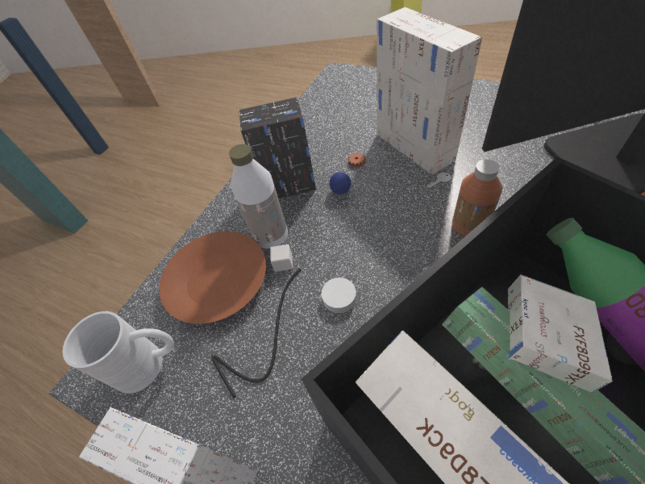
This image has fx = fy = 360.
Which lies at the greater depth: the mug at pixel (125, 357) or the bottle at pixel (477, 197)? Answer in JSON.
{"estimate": "bottle"}
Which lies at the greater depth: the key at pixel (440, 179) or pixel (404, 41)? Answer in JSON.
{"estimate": "key at pixel (440, 179)"}
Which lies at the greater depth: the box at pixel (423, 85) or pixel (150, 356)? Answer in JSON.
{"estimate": "box at pixel (423, 85)"}
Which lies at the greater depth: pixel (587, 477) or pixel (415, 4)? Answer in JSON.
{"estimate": "pixel (415, 4)"}
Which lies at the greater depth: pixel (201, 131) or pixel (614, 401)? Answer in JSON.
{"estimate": "pixel (201, 131)"}
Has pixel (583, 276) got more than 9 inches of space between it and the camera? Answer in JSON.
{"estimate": true}
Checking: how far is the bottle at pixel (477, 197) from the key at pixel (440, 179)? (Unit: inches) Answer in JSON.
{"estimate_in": 6.0}
